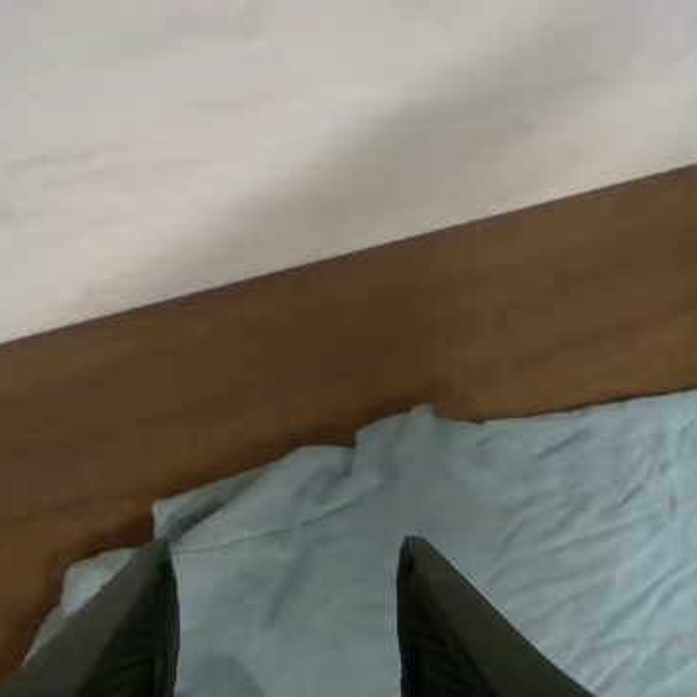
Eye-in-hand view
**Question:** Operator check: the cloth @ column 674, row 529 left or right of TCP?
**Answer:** Right, I think.

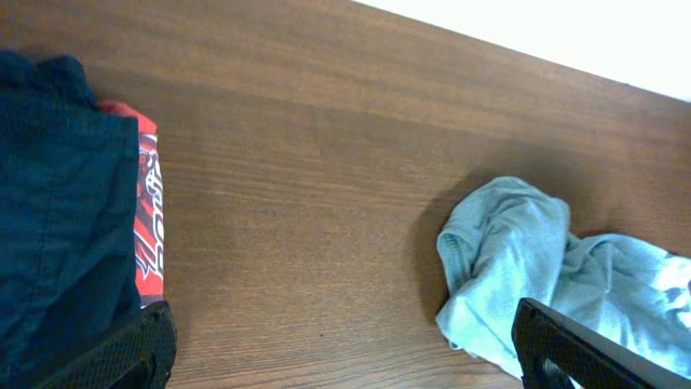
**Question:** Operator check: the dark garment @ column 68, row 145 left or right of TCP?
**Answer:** Left, I think.

